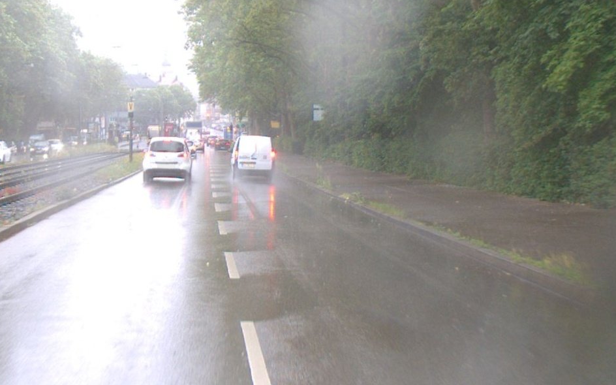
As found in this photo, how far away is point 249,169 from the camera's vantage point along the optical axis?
4270 centimetres

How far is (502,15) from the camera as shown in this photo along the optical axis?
2554cm

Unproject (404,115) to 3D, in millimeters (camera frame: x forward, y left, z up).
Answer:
(40089, -3660, 2797)

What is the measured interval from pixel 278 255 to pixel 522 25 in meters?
12.5

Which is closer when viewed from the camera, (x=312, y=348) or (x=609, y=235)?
(x=312, y=348)

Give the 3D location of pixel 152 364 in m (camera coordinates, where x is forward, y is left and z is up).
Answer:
(7.24, 1.07, -1.13)

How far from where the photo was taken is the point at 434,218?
2087 centimetres

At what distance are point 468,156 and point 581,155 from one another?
10.2 m

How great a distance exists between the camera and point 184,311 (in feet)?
31.7

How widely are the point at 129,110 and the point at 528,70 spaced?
3032 cm

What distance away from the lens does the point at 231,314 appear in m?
9.54

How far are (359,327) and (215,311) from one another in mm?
1432

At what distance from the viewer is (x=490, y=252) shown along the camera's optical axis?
1466 cm

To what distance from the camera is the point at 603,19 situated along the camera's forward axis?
2237 cm

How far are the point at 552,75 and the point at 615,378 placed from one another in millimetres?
15591

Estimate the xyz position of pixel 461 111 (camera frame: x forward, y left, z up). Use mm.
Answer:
(38991, -5624, 2852)

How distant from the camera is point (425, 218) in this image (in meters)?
21.0

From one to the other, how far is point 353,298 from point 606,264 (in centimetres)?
359

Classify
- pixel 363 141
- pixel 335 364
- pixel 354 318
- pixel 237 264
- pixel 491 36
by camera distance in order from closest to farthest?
1. pixel 335 364
2. pixel 354 318
3. pixel 237 264
4. pixel 491 36
5. pixel 363 141

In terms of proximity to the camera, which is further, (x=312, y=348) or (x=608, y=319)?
(x=608, y=319)

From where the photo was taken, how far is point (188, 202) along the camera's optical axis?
38649 mm

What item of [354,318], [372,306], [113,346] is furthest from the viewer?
[372,306]
